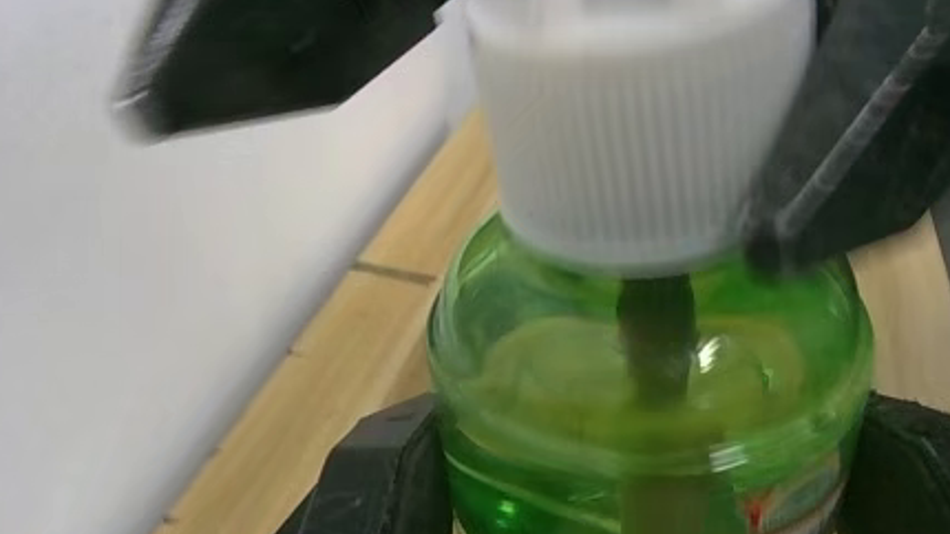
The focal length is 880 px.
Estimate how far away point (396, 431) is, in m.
0.084
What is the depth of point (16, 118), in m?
0.237
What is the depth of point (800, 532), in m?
0.081
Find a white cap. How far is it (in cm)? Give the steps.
Position in the image: (637, 100)
Edge pixels: (471, 45), (811, 45)
Size in the image = 811 − 471 = 340 px
Actual size ≈ 2.4 cm
Distance from the camera = focal length × actual size / size in the image = 880 × 2.4 / 340 = 6.2 cm
